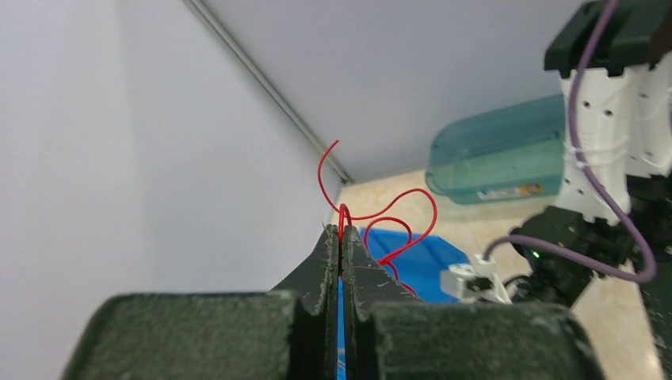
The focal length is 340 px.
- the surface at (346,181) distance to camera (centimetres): 120.1
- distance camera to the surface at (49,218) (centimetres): 55.1
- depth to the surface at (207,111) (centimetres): 82.7
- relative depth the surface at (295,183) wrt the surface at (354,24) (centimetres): 24.2
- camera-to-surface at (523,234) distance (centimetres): 37.5
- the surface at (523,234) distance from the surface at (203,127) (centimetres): 71.4
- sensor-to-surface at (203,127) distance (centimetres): 81.1
